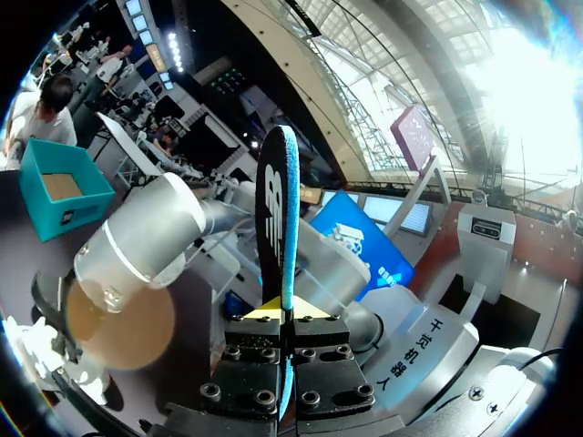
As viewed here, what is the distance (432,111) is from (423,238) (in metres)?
2.619

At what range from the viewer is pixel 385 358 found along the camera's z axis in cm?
29.9

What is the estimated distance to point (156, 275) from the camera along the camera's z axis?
0.184 metres

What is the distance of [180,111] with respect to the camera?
4.894m

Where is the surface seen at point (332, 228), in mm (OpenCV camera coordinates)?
(327, 37, 1438)

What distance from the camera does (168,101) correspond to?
15.267 ft

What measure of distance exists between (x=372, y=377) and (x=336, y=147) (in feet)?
20.407

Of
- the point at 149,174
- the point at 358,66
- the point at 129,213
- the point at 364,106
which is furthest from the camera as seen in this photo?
the point at 364,106

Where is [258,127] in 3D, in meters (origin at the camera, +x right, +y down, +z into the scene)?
(-1.043, -3.179, 5.761)

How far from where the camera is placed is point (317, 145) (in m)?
6.144

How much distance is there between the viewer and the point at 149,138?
2498 mm

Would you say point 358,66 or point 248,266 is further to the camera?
point 358,66

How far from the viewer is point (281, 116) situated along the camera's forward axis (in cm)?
580.4

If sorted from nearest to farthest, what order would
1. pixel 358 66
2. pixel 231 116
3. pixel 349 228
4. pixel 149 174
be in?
pixel 349 228
pixel 149 174
pixel 358 66
pixel 231 116

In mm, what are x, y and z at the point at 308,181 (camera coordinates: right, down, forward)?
(620, -1391, 6347)

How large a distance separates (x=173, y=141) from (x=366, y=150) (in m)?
5.254

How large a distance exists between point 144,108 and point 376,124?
7745 mm

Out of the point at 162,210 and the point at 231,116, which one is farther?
the point at 231,116

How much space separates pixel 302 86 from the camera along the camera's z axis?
477.3 cm

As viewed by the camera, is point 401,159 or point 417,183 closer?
point 417,183

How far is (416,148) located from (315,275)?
2159 mm

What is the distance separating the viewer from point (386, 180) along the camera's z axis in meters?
4.914

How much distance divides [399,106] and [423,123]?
2990 mm
